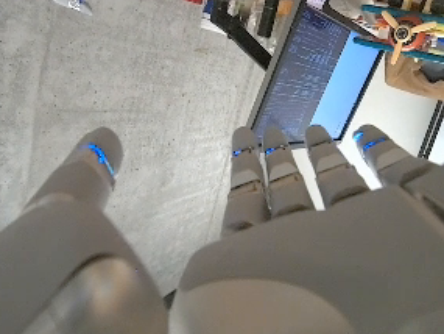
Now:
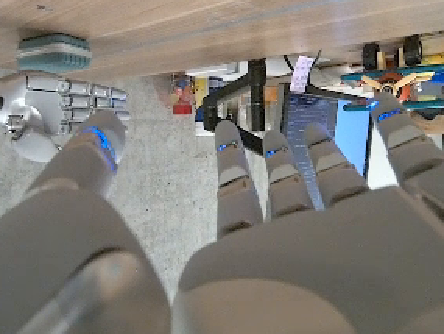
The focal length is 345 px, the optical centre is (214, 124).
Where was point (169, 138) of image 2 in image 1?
[173, 22]
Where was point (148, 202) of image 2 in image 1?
[140, 78]
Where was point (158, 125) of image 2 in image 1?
[164, 5]
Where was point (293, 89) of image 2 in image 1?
[310, 3]
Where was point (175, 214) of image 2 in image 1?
[163, 99]
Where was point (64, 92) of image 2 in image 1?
out of view
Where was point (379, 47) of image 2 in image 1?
out of view
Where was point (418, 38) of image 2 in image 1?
out of view
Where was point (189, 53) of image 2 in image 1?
out of view
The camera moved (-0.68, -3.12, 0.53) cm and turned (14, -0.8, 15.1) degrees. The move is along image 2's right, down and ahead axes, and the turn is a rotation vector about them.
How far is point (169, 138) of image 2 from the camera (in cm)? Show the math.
Same point in image 1: (173, 22)
Lens distortion: small, but non-square pixels can throw off triangulation
Depth by eye ≈ 137.3 cm
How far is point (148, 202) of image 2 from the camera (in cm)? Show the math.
Same point in image 1: (140, 78)
Lens distortion: small, but non-square pixels can throw off triangulation
Depth by eye ≈ 127.9 cm
